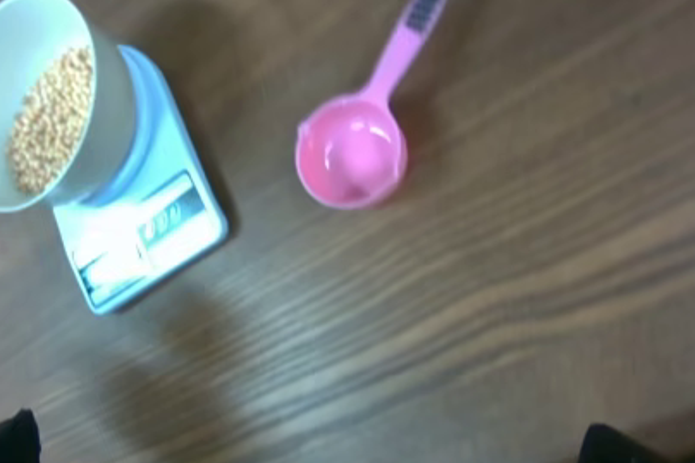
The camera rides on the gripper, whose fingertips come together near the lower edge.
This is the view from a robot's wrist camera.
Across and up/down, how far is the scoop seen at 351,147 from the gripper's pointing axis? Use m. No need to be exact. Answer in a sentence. The in-plane displacement from the gripper axis to the scoop seen at 351,147 amounts to 0.03 m right and 0.03 m down.
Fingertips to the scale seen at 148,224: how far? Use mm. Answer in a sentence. Measured from the fingertips, the scale seen at 148,224 is 384 mm away.
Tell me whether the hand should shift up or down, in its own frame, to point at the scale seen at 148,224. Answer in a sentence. For pointing at the scale seen at 148,224, the required vertical shift in the gripper's own frame is down.
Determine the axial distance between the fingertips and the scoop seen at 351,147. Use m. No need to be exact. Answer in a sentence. Along the gripper's pointing direction, the scoop seen at 351,147 lies ahead of the fingertips by 0.30 m.
